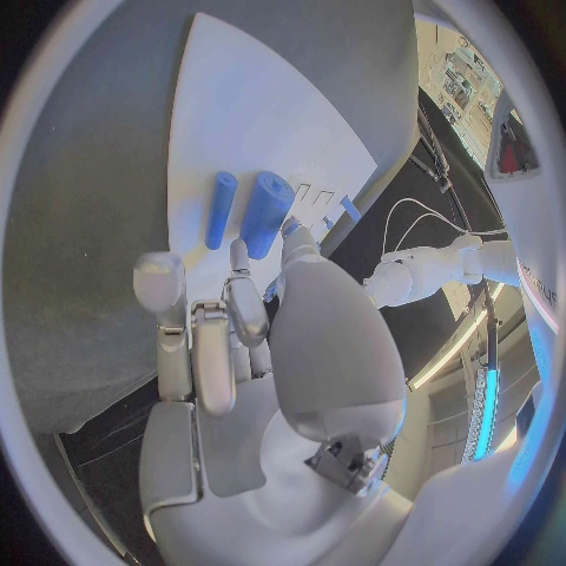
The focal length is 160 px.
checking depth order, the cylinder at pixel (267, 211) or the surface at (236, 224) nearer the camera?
cylinder at pixel (267, 211)
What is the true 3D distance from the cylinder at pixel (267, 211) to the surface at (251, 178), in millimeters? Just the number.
26
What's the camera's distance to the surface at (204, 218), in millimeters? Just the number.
110
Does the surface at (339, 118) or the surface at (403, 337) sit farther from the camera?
surface at (403, 337)
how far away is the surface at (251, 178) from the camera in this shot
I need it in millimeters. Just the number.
113
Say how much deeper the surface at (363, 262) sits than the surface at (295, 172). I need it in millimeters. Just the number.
598
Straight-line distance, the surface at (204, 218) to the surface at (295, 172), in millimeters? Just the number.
91
